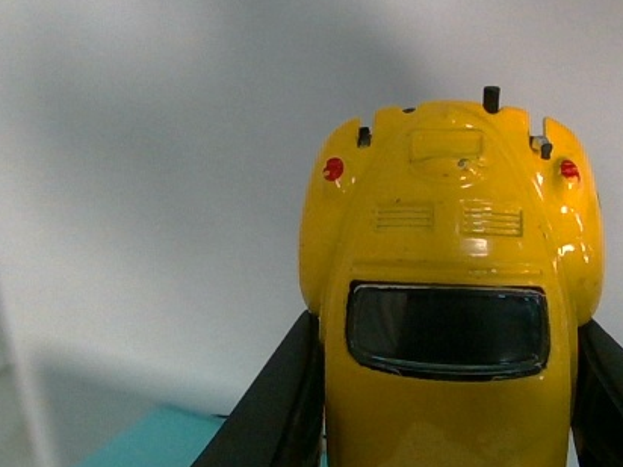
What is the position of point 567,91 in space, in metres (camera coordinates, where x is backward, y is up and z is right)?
(-0.176, 0.044, 0.079)

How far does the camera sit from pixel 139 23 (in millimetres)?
230

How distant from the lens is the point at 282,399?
7.5 centimetres

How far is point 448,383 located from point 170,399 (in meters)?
0.262

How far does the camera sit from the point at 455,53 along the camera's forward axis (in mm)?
185

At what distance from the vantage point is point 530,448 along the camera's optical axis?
0.076m

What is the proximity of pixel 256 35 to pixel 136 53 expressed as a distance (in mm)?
54

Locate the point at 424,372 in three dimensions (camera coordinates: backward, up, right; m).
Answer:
(-0.075, -0.017, 0.014)

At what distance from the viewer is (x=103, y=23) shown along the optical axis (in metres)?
0.237

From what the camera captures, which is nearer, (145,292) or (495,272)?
(495,272)

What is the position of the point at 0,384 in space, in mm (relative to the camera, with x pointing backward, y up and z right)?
(-323, -75, -154)

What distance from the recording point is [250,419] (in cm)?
7.3

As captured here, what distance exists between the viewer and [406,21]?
18.8cm

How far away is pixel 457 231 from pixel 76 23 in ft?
0.714

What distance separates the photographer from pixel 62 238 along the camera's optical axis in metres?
0.300

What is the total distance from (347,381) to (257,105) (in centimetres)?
16.1

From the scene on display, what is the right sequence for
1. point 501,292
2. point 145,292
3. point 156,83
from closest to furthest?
1. point 501,292
2. point 156,83
3. point 145,292

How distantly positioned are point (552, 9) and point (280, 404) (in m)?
0.149

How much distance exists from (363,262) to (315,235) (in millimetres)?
10

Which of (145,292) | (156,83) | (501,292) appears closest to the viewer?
(501,292)

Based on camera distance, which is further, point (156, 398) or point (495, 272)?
point (156, 398)

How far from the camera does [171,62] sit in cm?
23.1
